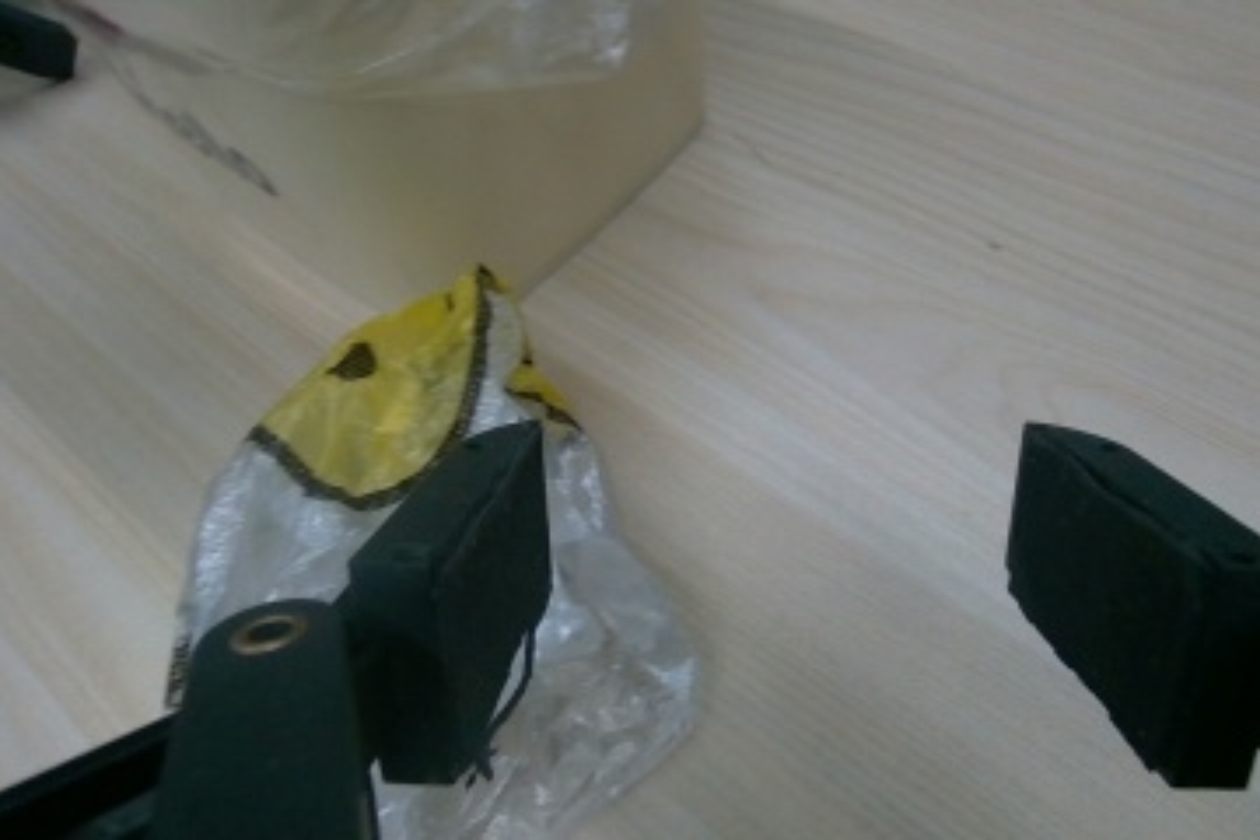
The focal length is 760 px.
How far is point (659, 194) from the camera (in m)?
0.26
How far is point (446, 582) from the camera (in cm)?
6.8
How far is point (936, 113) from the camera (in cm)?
27.4
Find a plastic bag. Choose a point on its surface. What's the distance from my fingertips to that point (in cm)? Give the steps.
Where the fingertips would meet: at (772, 463), depth ~ 11.2 cm
Plastic bag: at (341, 47), depth ~ 15.1 cm
Ahead = object depth - fingertip depth = 15.1 - 11.2 = 3.9 cm
Right of the fingertips ~ -8.3 cm
Down from the fingertips ~ -8.1 cm
Distance = sqrt(ahead**2 + right**2 + down**2) = sqrt(3.9**2 + (-8.3)**2 + (-8.1)**2) = 12.2 cm
